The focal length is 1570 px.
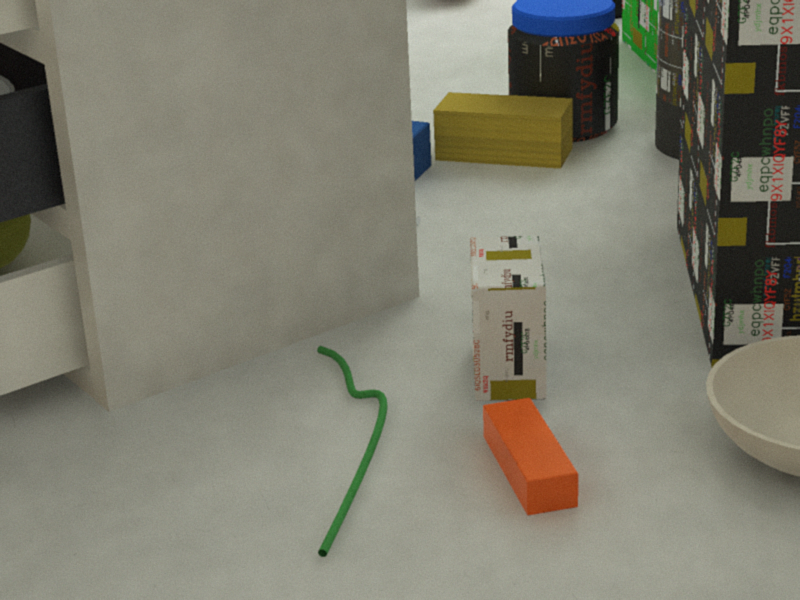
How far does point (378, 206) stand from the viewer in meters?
0.897

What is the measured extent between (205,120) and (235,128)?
1.9 centimetres

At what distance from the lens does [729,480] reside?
0.744m

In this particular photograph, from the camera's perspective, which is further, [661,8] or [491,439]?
[661,8]

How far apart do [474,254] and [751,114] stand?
160mm

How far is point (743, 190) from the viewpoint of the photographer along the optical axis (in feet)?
2.613

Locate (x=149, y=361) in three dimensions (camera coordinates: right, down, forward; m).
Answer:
(-0.133, 0.033, 0.836)

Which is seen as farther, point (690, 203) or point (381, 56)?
point (690, 203)

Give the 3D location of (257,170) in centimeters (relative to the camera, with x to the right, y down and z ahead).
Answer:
(-7.6, -6.9, 83.8)

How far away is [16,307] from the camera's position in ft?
2.649

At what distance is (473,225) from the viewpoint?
3.391 ft

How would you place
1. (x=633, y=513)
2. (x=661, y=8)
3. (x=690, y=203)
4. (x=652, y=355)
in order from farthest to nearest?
(x=661, y=8) → (x=690, y=203) → (x=652, y=355) → (x=633, y=513)

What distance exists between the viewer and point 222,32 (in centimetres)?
79.7

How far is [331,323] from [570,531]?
24.3 centimetres

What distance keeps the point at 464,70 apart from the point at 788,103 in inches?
23.02

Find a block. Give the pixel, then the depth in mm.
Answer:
(530,456), 735 mm

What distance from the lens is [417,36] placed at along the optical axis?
143.2 cm

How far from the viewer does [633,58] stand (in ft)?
4.408
